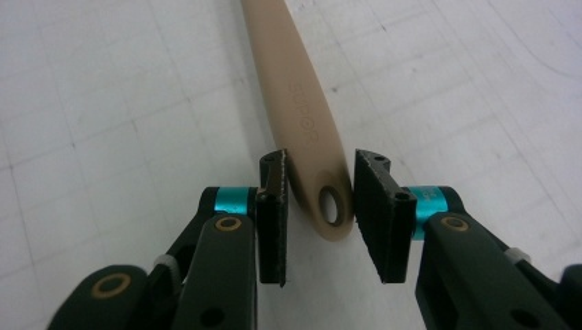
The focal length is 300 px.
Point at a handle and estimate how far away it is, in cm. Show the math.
Pixel: (304, 129)
Endpoints: (271, 126), (327, 107)
Size in the image = sqrt((327 - 271)**2 + (126 - 107)**2) = 59 px
Physical size ~ 2.0 cm
Depth = focal length * physical size / size in the image = 300 * 2.0 / 59 = 10.2 cm
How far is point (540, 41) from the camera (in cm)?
14.0
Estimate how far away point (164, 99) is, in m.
0.125
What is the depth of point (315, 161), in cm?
9.4
